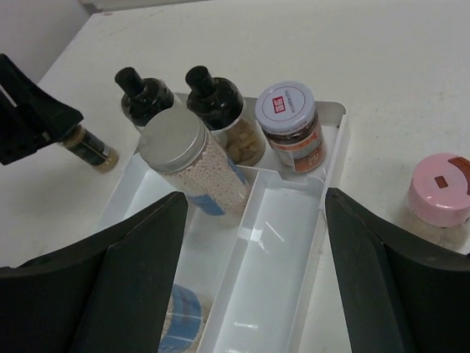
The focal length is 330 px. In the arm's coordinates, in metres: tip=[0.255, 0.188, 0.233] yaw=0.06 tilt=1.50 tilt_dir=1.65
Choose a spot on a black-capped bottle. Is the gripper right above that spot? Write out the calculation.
Black-capped bottle: at (215, 101)
Where the gripper would land: (327, 298)
Offset right in the picture: about -0.075 m
Offset up in the picture: about 0.170 m
Picture right, in the arm's axes = (cos(yaw), sin(yaw)) = (cos(0.06), sin(0.06)) = (0.998, 0.060)
Picture up, in the arm's axes = (-sin(yaw), cos(yaw)) = (-0.060, 0.998)
Move = offset right * picture right + offset up * picture up = -0.075 * (0.998, 0.060) + 0.170 * (-0.060, 0.998) = (-0.085, 0.165) m
Target = tip + move = (0.255, 0.188) + (-0.085, 0.165) = (0.170, 0.353) m
Distance to move = sqrt((-0.085)^2 + 0.165^2) = 0.186 m
Lined up (within 0.02 m)? 0.186 >= 0.02, so no
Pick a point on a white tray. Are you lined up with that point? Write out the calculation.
White tray: at (256, 267)
Where the gripper would land: (327, 298)
Offset right in the picture: about -0.070 m
Offset up in the picture: about 0.035 m
Picture right, in the arm's axes = (cos(yaw), sin(yaw)) = (cos(0.06), sin(0.06)) = (0.998, 0.060)
Picture up, in the arm's axes = (-sin(yaw), cos(yaw)) = (-0.060, 0.998)
Move = offset right * picture right + offset up * picture up = -0.070 * (0.998, 0.060) + 0.035 * (-0.060, 0.998) = (-0.072, 0.031) m
Target = tip + move = (0.255, 0.188) + (-0.072, 0.031) = (0.183, 0.219) m
Distance to move = sqrt((-0.072)^2 + 0.031^2) = 0.078 m
Lined up (within 0.02 m)? 0.078 >= 0.02, so no
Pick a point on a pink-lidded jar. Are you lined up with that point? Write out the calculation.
Pink-lidded jar: at (446, 189)
Where the gripper would land: (327, 298)
Offset right in the picture: about 0.107 m
Offset up in the picture: about 0.043 m
Picture right, in the arm's axes = (cos(yaw), sin(yaw)) = (cos(0.06), sin(0.06)) = (0.998, 0.060)
Picture up, in the arm's axes = (-sin(yaw), cos(yaw)) = (-0.060, 0.998)
Move = offset right * picture right + offset up * picture up = 0.107 * (0.998, 0.060) + 0.043 * (-0.060, 0.998) = (0.104, 0.049) m
Target = tip + move = (0.255, 0.188) + (0.104, 0.049) = (0.359, 0.237) m
Distance to move = sqrt(0.104^2 + 0.049^2) = 0.115 m
Lined up (within 0.02 m)? 0.115 >= 0.02, so no
